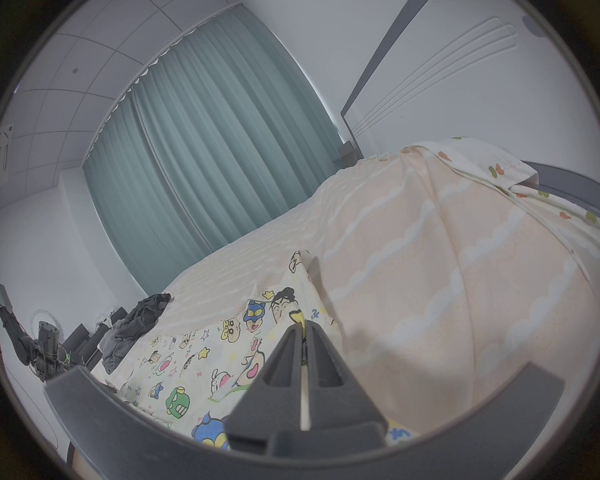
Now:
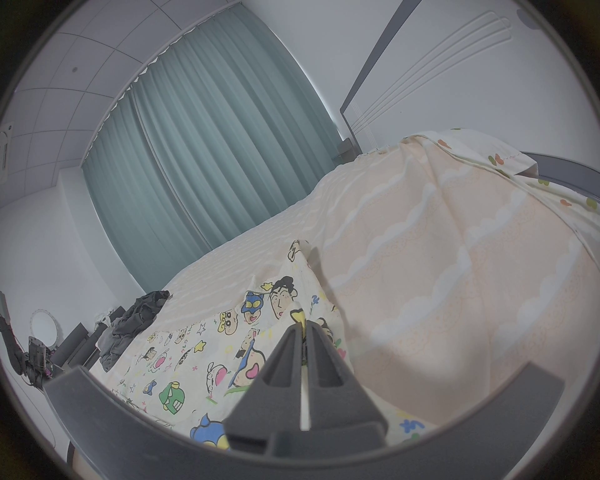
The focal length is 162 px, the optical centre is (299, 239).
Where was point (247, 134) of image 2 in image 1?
[248, 137]
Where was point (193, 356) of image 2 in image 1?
[198, 362]
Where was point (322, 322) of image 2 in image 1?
hidden
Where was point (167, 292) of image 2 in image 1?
[168, 295]
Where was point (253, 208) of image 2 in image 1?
[254, 211]
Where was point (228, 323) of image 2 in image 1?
[231, 331]
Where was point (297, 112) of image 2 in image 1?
[297, 115]
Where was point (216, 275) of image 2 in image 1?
[218, 280]
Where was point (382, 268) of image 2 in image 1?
[379, 285]
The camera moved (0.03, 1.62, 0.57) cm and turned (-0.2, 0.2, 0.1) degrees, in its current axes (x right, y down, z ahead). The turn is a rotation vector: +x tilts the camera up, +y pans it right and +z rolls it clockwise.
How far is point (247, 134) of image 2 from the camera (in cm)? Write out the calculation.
In image 1: (248, 137)
Lens distortion: too large to triangulate
Depth by eye ≈ 127.9 cm
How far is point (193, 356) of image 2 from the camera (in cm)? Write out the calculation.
In image 1: (198, 362)
Lens distortion: too large to triangulate
Depth by eye ≈ 17.9 cm
